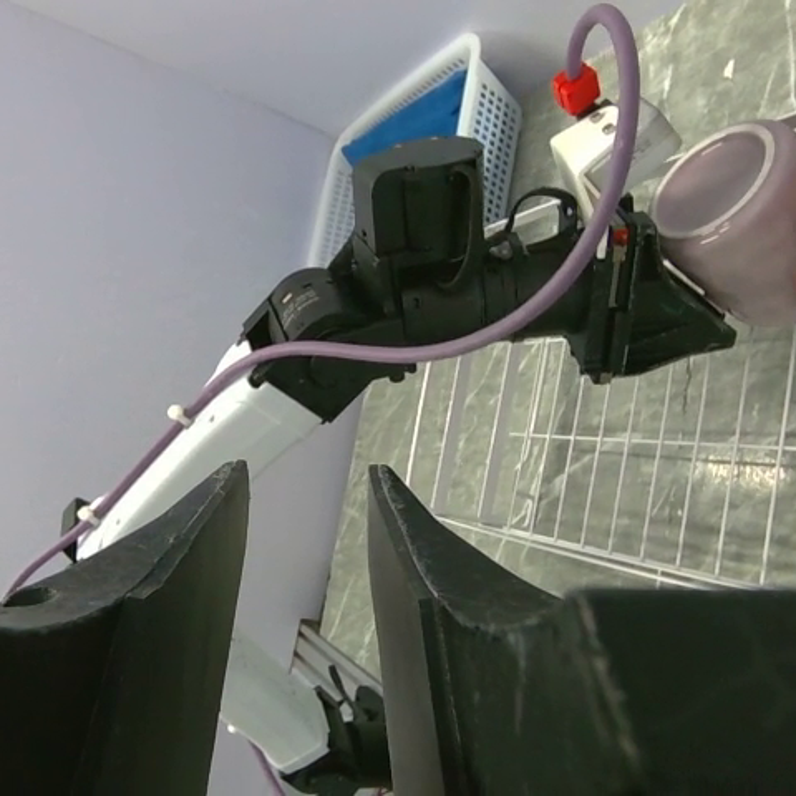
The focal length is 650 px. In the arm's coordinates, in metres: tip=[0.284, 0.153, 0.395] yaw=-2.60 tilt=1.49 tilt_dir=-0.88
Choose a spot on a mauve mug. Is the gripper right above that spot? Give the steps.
Mauve mug: at (747, 224)
Where the gripper would land: right of the image
Offset right in the image ≈ 0.009 m (as if seen from straight overhead; perspective puts the point's pixel left of the landing spot)
Offset up in the image ≈ 0.182 m
Image right, in the arm's axes = (cos(yaw), sin(yaw)) = (cos(-2.60), sin(-2.60)) = (-0.857, -0.516)
Image up, in the arm's axes = (-sin(yaw), cos(yaw)) = (0.516, -0.857)
Move = offset right × image right + offset up × image up = 0.009 × (-0.857, -0.516) + 0.182 × (0.516, -0.857) = (0.086, -0.161) m
Goal = tip + move = (0.284, 0.153) + (0.086, -0.161) = (0.370, -0.008) m
Distance to move = √(0.086² + (-0.161)²) = 0.183 m
Lined up (within 0.02 m)? 0.183 ≥ 0.02, so no
